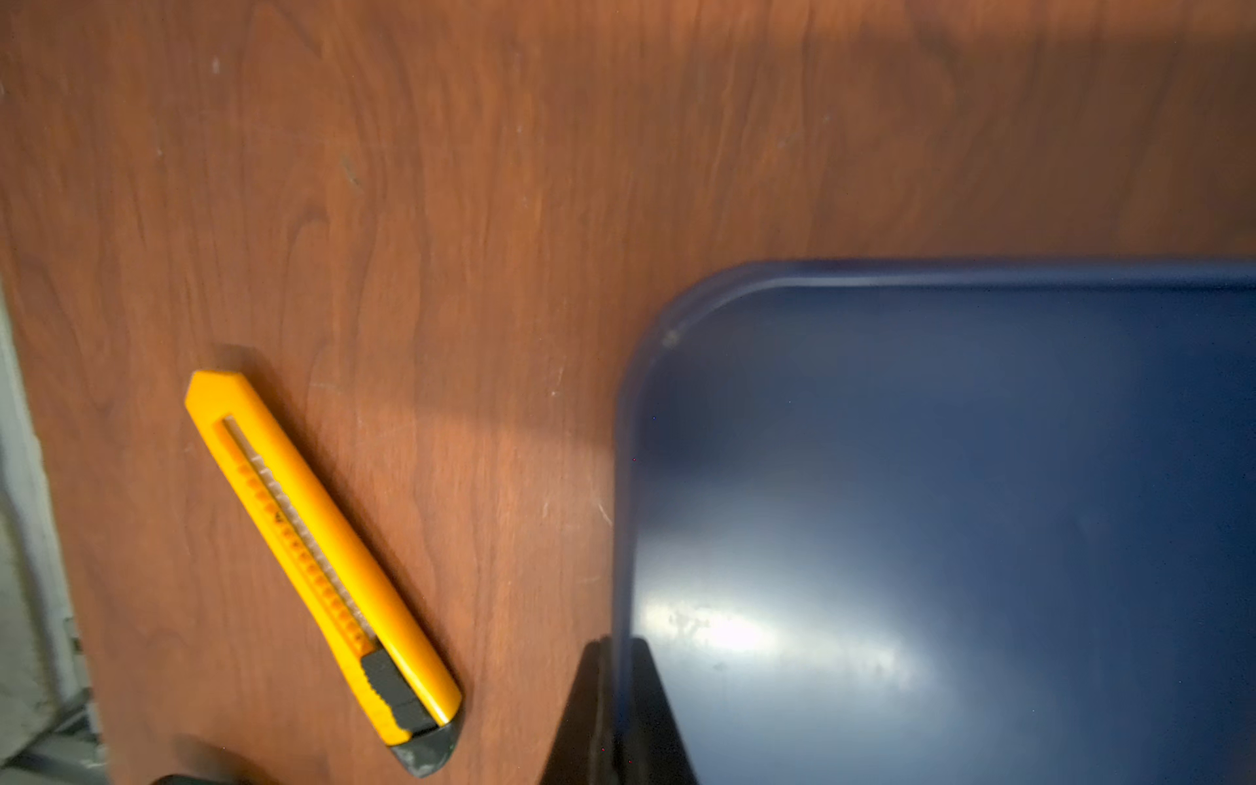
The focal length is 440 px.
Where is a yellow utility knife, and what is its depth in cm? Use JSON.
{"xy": [390, 663], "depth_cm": 15.4}
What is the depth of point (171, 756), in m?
0.20
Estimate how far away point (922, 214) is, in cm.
11.3
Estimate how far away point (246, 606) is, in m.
0.17
